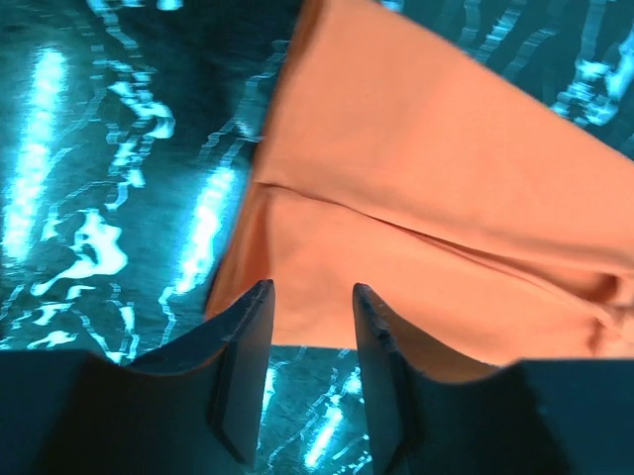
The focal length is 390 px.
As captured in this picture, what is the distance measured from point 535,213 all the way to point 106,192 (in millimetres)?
305

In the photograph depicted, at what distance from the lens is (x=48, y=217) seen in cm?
19.0

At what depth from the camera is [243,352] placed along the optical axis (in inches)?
3.55

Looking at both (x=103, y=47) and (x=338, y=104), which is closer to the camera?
(x=103, y=47)

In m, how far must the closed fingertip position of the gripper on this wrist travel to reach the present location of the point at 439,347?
0.070

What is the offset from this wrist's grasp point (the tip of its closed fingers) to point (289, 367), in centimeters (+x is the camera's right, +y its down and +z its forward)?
(-2.0, 7.8, 14.7)

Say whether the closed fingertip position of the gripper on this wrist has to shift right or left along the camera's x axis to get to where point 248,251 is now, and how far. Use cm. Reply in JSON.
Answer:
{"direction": "left", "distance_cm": 4.0}

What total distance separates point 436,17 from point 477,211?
0.448 ft

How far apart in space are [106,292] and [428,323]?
238mm

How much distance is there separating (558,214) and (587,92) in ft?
0.314

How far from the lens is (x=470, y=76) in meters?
0.233

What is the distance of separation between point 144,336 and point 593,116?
355 mm

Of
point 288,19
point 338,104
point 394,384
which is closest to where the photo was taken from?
point 394,384

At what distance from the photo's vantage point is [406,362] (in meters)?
0.074

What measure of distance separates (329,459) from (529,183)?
0.308 meters

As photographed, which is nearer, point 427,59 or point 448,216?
point 427,59

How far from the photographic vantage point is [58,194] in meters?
0.187

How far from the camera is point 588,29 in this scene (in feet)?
0.822

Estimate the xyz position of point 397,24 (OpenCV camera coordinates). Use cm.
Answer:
(4.2, -11.5, 20.2)

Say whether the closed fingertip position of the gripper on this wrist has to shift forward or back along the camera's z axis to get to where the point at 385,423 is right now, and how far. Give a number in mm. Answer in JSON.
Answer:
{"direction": "back", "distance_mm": 67}

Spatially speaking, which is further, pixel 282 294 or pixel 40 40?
pixel 282 294

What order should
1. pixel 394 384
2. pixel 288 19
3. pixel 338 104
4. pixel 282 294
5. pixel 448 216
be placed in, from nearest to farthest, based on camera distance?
pixel 394 384
pixel 288 19
pixel 338 104
pixel 282 294
pixel 448 216

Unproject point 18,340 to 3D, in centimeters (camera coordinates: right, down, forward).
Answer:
(-16.7, 5.6, 21.3)

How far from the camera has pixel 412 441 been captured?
0.063 meters

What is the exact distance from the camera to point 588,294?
372 millimetres

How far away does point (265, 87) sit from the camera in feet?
0.649

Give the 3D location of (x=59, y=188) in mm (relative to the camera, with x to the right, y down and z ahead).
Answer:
(-126, -26, 186)
